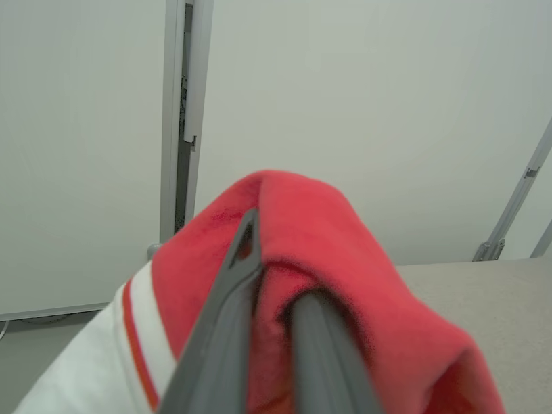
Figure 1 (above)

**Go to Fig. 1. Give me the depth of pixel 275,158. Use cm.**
75.8

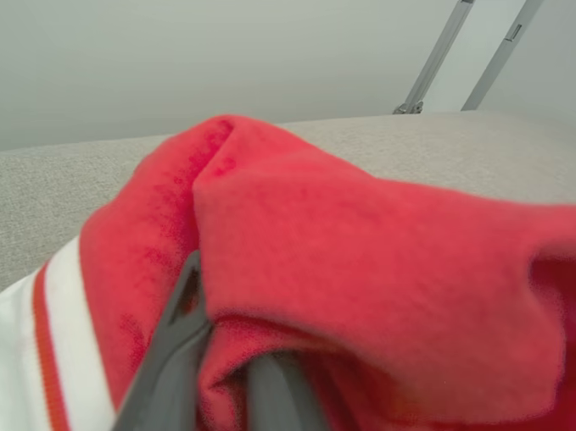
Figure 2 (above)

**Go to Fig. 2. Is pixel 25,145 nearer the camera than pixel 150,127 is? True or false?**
True

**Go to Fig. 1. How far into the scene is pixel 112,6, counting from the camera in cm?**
52.2

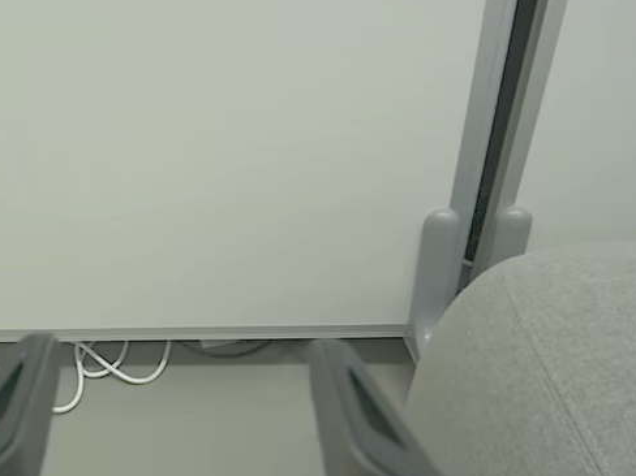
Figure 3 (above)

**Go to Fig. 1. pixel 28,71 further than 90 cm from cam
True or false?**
False

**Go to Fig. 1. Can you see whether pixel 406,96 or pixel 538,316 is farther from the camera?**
pixel 406,96

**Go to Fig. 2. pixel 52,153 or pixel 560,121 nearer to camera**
pixel 52,153

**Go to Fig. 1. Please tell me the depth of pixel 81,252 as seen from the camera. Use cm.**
71.3

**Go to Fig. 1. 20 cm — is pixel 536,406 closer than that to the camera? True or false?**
False

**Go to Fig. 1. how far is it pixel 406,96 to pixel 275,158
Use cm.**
34.7

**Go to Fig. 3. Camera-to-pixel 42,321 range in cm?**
79.1

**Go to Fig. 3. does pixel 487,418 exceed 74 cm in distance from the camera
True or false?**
False

